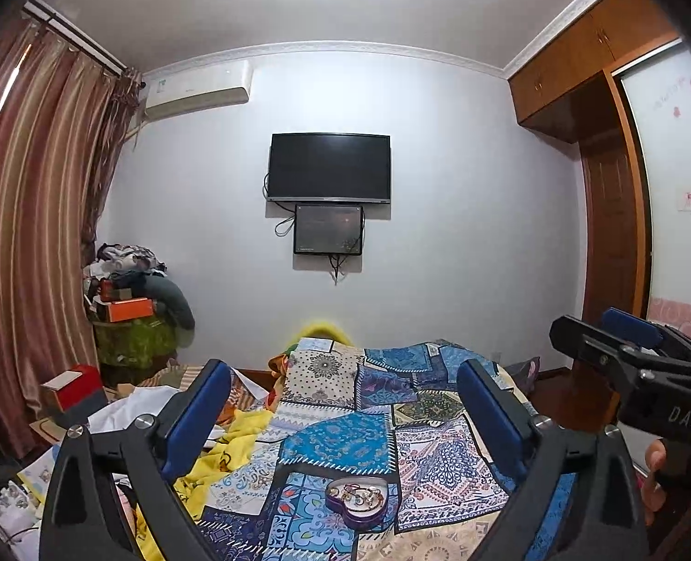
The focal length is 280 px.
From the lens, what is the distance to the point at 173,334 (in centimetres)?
163.5

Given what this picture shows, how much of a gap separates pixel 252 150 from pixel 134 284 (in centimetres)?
111.0

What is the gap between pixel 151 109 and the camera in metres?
1.468

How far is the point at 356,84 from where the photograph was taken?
1622 millimetres

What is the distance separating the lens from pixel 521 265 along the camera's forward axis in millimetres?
1769

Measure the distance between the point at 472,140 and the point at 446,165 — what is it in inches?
12.34

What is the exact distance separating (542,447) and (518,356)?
2256 mm

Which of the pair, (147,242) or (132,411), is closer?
(132,411)

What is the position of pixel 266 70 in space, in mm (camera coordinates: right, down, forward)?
(-568, -1525, 1583)

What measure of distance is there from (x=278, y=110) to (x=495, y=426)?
2008 mm

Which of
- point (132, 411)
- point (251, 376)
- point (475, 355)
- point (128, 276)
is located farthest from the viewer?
point (128, 276)

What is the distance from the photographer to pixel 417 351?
111.5 cm

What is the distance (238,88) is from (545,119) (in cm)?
220.0

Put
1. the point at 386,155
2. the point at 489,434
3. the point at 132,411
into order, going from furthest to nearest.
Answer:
the point at 386,155, the point at 132,411, the point at 489,434

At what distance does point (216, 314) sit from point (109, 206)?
1297 mm

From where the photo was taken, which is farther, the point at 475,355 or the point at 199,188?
the point at 199,188

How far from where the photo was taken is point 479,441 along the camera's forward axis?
1.482ft

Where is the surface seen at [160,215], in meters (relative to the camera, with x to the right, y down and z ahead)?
(-1.291, -0.460, 1.640)

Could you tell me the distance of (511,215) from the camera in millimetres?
1735

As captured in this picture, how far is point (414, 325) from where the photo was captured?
177.9 centimetres

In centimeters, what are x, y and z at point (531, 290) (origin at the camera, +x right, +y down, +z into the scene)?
(138.3, 7.4, 179.0)

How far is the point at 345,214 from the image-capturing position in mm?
1623
